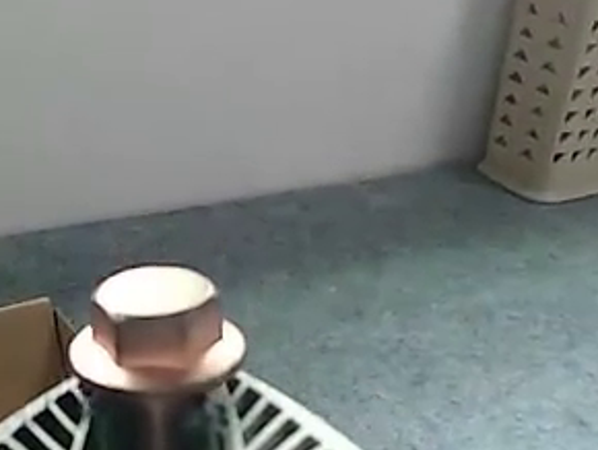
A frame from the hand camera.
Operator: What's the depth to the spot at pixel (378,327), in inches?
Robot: Approx. 19.6in
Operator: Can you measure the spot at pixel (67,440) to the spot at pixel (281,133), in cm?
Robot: Approx. 51.5cm
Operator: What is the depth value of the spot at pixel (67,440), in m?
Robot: Approx. 0.110m
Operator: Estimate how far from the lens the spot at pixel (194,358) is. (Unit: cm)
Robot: Approx. 11.9cm
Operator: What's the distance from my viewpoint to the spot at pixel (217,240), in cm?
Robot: Approx. 55.6cm
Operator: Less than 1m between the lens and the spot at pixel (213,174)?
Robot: Yep
